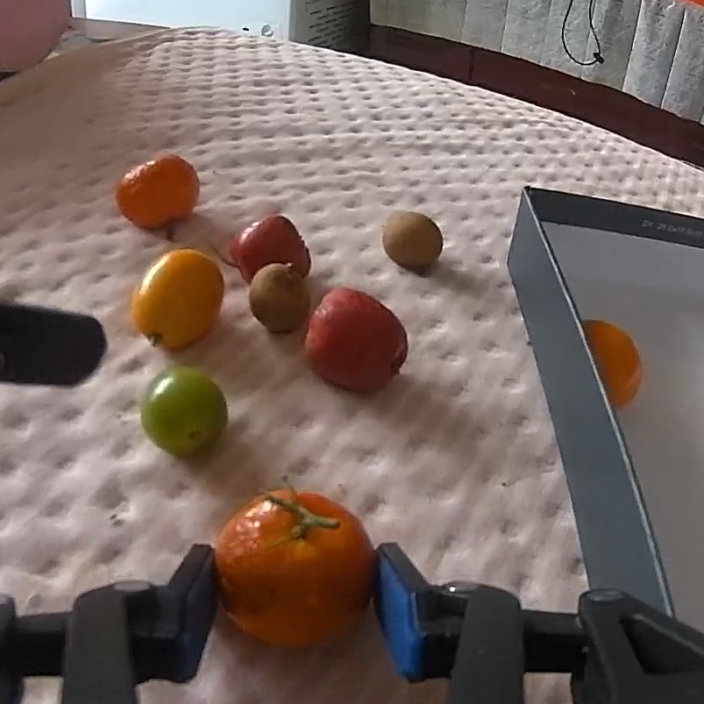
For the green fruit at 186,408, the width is 2.7 cm.
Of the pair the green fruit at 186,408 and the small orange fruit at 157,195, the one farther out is the small orange fruit.
